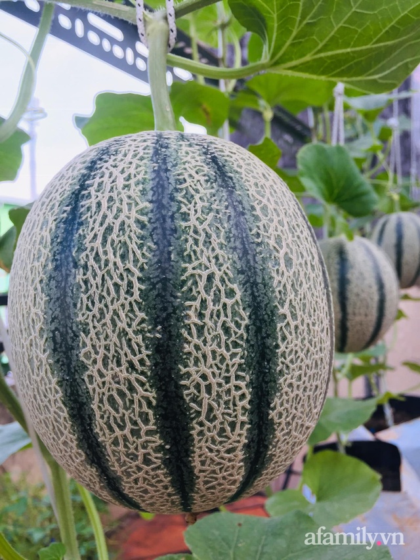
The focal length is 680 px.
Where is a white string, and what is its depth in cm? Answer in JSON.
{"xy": [395, 146], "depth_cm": 119.2}
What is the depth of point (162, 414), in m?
0.344
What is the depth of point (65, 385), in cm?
34.9
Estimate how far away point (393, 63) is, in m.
0.430
